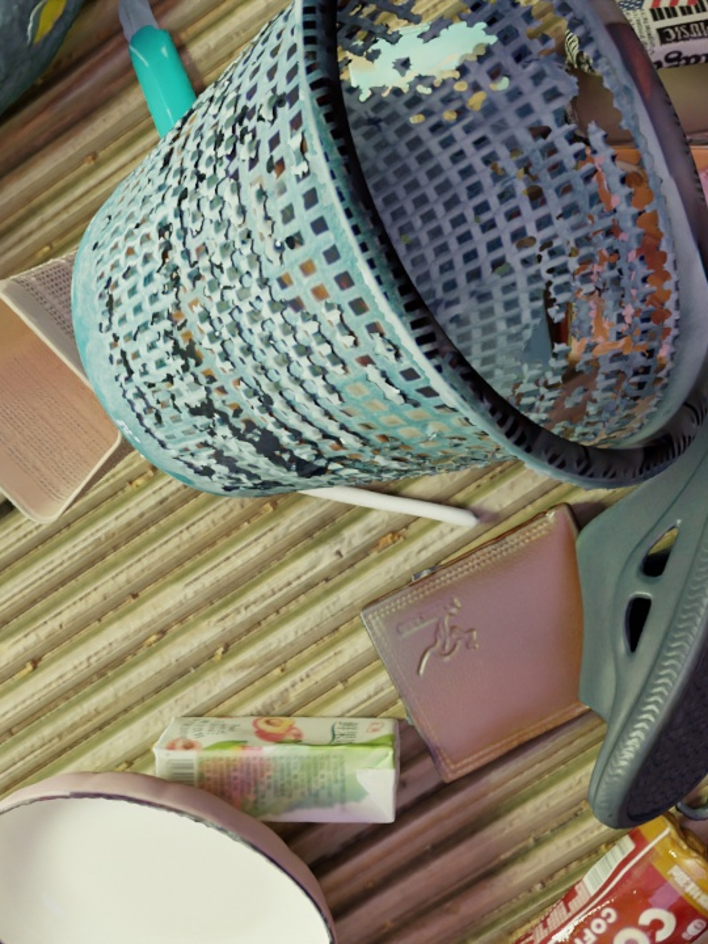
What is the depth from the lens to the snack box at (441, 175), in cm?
59.1
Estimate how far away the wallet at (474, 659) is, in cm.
61.6
